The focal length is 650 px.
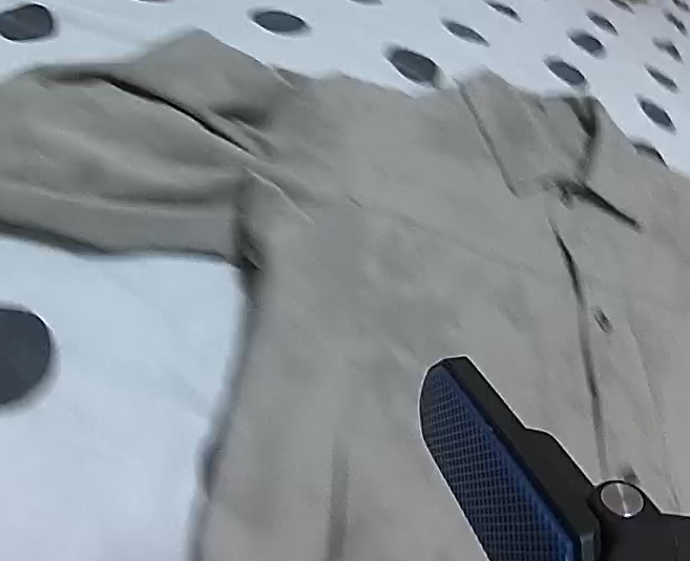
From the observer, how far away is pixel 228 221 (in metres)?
0.36

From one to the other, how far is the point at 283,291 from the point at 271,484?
0.10 meters

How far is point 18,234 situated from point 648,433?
0.42m

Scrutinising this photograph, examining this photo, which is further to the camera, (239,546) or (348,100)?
(348,100)

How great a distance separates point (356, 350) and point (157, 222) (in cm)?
13.1

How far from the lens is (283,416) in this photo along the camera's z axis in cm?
30.6

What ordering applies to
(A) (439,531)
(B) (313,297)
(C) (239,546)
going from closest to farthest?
1. (C) (239,546)
2. (A) (439,531)
3. (B) (313,297)

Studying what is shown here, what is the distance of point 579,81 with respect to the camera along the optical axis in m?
0.75

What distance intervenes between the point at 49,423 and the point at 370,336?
0.17 meters

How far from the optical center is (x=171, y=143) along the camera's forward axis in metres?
0.35

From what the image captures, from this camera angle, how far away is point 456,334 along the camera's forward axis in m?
0.39

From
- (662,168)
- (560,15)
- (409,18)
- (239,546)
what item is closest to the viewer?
(239,546)

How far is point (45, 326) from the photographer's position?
0.30 m

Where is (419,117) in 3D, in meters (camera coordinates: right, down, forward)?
(0.066, -0.134, 0.535)

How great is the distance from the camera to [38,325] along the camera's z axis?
0.30 m

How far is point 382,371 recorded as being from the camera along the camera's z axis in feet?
1.15

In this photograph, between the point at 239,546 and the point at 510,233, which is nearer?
the point at 239,546

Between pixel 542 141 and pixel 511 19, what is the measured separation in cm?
37.3

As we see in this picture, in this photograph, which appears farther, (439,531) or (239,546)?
(439,531)

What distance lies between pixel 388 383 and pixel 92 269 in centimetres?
17.3

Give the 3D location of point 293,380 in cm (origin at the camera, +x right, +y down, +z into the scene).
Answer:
(-2.4, 5.0, 31.9)

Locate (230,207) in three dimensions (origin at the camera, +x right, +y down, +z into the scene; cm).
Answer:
(-6.6, -4.2, 36.5)

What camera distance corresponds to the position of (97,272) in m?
0.34
